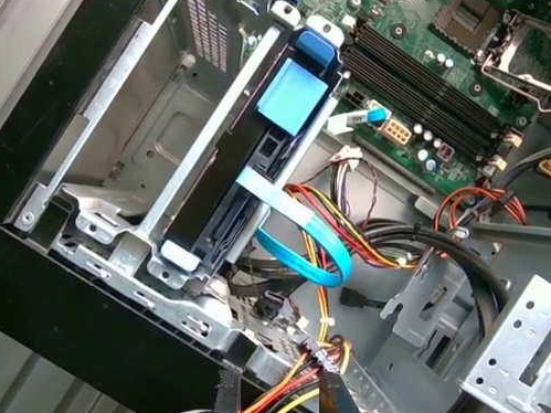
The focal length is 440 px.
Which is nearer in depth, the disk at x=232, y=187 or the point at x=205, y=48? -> the disk at x=232, y=187
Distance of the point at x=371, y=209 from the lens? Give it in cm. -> 35 centimetres
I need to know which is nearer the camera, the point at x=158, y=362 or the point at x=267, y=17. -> the point at x=158, y=362
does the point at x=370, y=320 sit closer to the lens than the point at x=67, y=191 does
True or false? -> false
